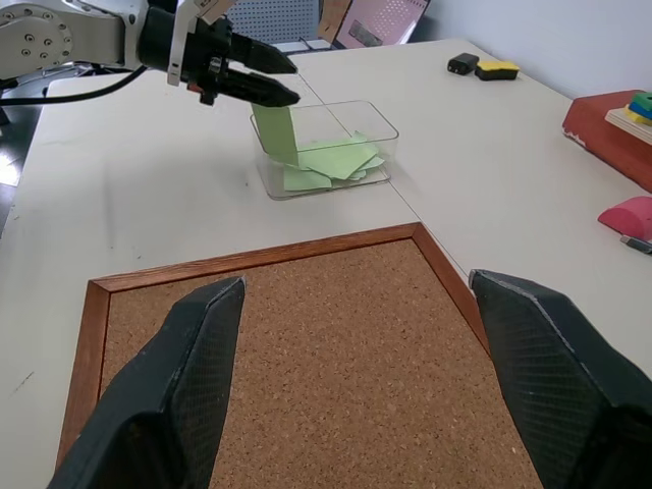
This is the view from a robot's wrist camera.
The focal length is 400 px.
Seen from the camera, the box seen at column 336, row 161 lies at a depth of 45.6 cm.
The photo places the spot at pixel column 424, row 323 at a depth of 29.6 cm.
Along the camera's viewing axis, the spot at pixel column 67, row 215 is 39.4 cm out.
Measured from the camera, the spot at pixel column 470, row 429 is 24.1 cm away.
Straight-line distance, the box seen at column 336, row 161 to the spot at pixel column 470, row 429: 30.6 cm.
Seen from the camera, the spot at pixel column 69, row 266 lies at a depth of 34.5 cm.
